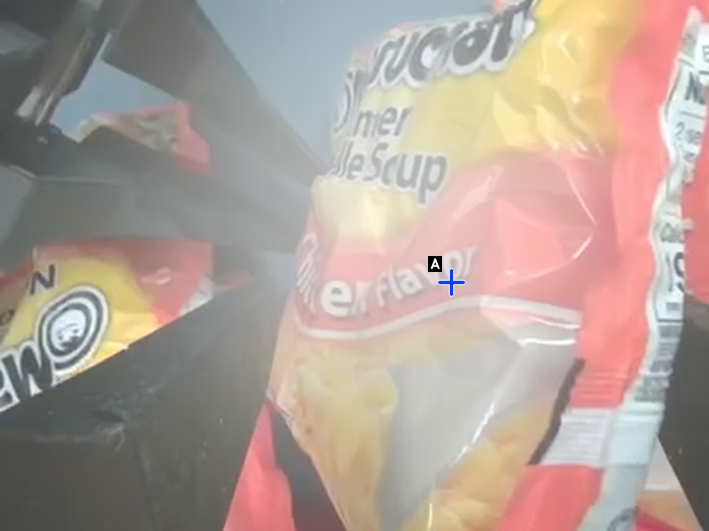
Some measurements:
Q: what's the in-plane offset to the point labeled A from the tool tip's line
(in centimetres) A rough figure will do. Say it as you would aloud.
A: Zero centimetres left and one centimetre up.
